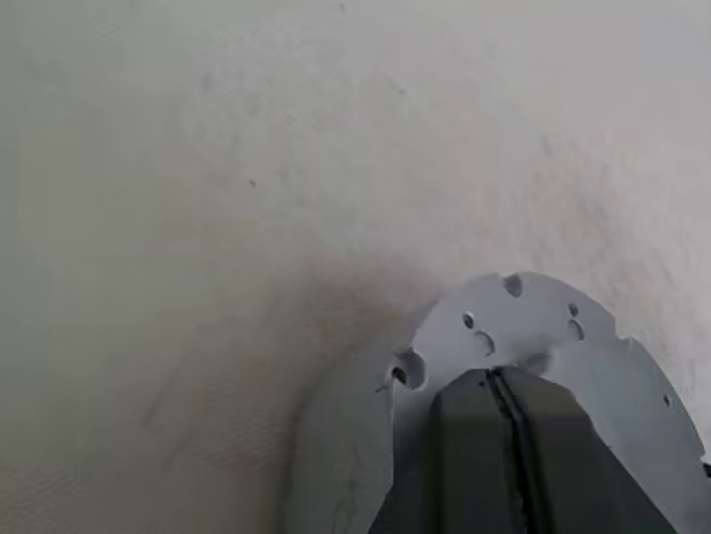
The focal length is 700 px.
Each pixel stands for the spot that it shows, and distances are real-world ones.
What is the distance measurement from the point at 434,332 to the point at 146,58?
2.68 inches

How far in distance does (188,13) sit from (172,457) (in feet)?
0.267

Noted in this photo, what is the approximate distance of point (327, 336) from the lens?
4.99 inches

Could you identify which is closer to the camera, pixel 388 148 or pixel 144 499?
pixel 144 499

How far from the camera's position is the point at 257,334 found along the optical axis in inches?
4.62

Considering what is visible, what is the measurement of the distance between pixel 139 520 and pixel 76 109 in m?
0.063

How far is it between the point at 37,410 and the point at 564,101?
0.198 metres

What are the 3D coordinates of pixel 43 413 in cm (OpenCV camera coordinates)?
(-4.1, 1.9, 9.2)

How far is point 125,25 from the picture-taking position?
0.124m

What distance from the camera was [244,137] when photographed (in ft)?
0.430

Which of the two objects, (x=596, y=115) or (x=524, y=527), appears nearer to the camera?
(x=524, y=527)

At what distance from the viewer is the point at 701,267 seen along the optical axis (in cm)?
27.7

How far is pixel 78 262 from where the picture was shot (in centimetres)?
10.3

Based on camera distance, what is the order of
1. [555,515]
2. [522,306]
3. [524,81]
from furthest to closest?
[524,81], [522,306], [555,515]

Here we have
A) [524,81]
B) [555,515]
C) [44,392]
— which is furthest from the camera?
[524,81]

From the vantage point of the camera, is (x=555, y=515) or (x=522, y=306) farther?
(x=522, y=306)

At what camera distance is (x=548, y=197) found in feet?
0.670

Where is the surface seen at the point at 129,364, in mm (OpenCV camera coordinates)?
(-33, 14, 102)

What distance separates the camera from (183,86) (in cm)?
12.7

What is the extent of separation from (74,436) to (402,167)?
0.093 metres

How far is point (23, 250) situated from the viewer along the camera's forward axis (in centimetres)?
9.9

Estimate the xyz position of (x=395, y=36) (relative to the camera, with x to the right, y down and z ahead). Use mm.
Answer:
(10, -58, 178)
